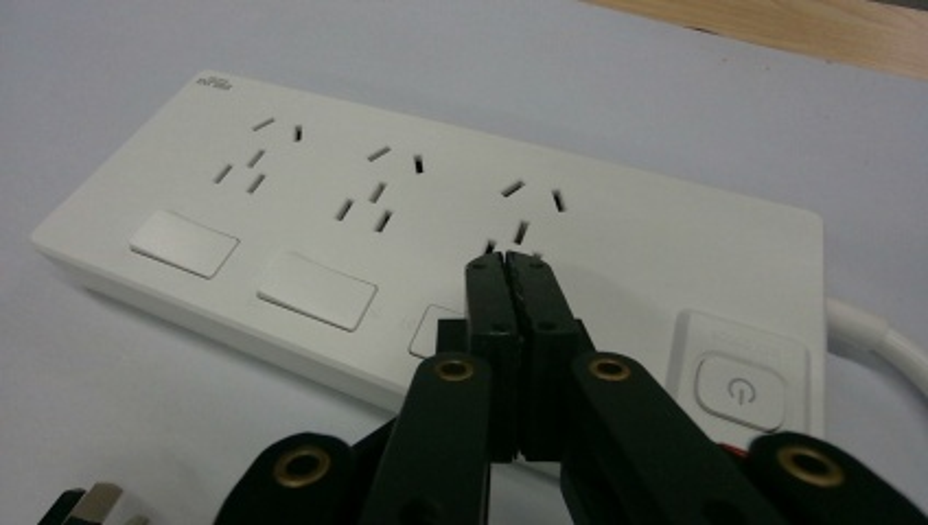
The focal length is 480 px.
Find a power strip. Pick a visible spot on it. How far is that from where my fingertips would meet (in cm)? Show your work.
Where the fingertips would meet: at (500, 290), depth ≈ 11.2 cm
Power strip: at (285, 219), depth ≈ 13.6 cm
Ahead = object depth − fingertip depth = 13.6 − 11.2 = 2.4 cm
Right of the fingertips ≈ -6.0 cm
Down from the fingertips ≈ -1.9 cm
Straight-line distance = √(ahead² + right² + down²) = √(2.4² + (-6.0)² + (-1.9)²) = 6.7 cm
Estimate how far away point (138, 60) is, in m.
0.23
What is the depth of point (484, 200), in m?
0.14
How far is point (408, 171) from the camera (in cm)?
14.4
